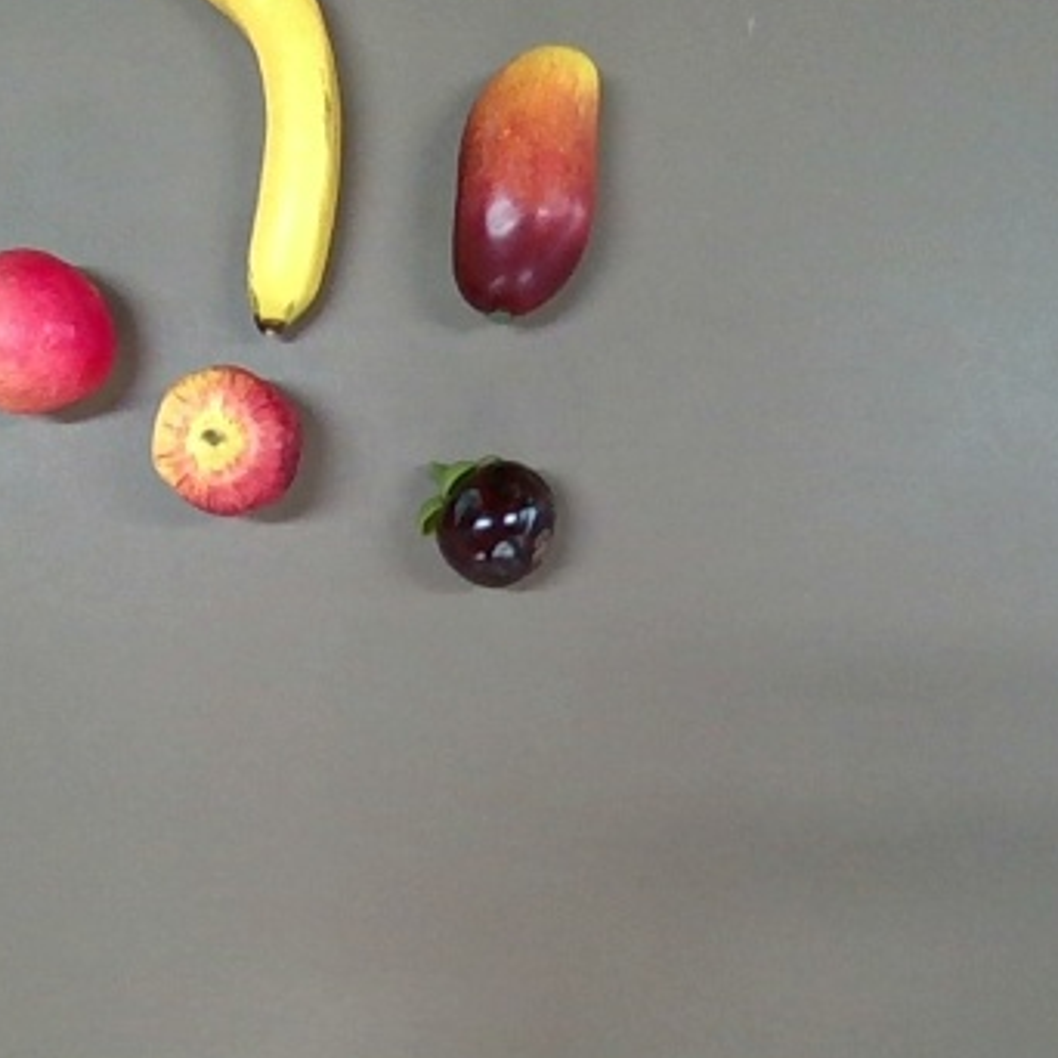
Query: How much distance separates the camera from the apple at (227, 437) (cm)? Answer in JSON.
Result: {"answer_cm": 55.4}
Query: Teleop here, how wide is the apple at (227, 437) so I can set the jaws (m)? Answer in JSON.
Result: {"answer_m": 0.068}
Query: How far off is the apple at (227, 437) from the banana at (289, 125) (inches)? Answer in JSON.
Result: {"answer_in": 5.8}
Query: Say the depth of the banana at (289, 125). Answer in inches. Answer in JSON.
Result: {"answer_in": 21.8}
